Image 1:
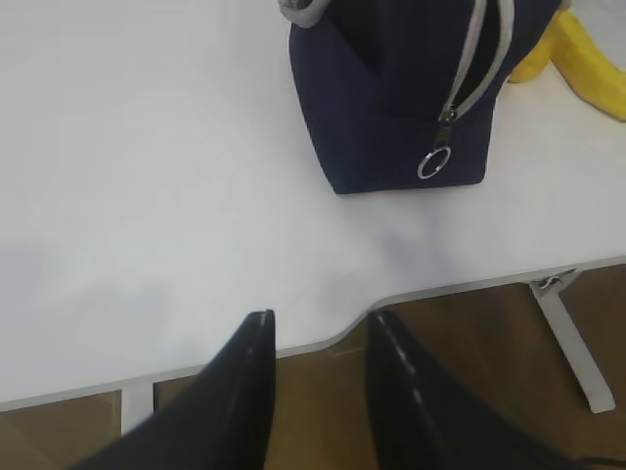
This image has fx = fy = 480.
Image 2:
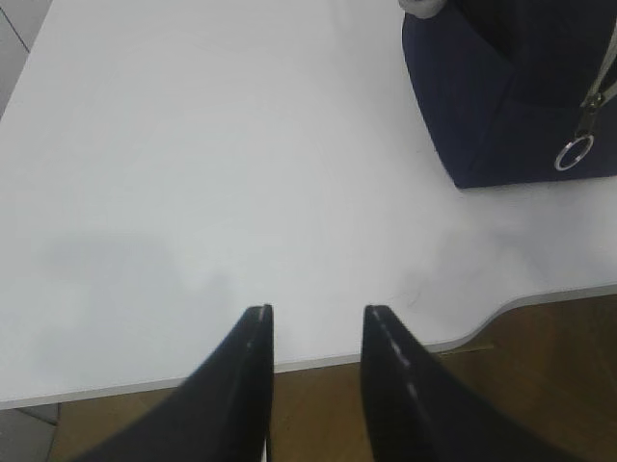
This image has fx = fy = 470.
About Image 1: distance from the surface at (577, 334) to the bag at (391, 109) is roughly 1110 millimeters
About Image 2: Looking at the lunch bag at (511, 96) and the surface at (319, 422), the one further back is the surface at (319, 422).
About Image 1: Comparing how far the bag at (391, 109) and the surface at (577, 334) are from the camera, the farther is the surface at (577, 334).
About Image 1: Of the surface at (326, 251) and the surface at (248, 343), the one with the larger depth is the surface at (326, 251).
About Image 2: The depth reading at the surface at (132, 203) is 404 millimeters.
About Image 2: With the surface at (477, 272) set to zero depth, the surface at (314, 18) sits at 202 millimeters.
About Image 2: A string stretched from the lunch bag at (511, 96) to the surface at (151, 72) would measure 370 millimeters.
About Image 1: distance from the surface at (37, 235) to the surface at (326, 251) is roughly 214 millimeters
